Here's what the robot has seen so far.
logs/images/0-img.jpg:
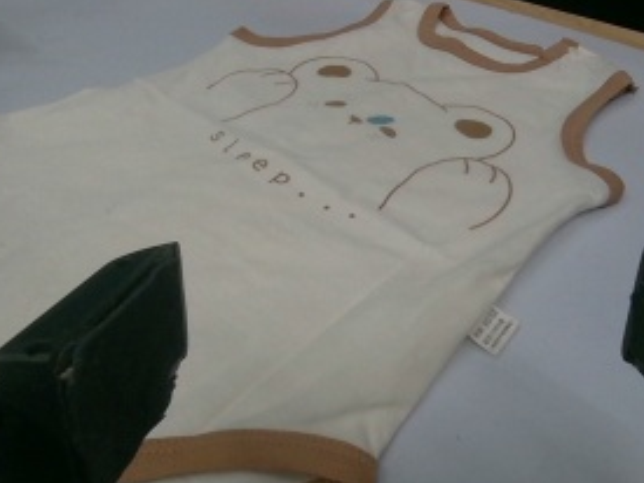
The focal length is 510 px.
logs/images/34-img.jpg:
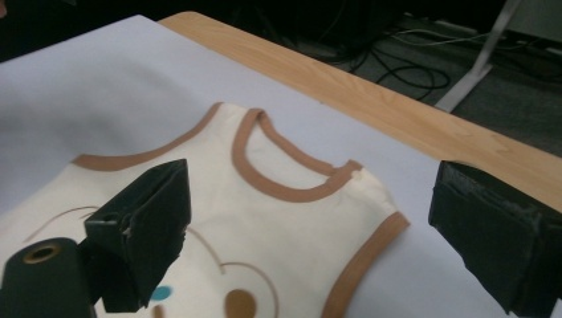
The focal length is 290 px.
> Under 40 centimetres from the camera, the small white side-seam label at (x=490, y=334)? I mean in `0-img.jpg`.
yep
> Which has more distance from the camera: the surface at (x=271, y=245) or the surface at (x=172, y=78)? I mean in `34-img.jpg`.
the surface at (x=172, y=78)
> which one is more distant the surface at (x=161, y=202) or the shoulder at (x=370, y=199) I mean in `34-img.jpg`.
the shoulder at (x=370, y=199)
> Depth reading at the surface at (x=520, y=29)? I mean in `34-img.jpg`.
120.8 centimetres
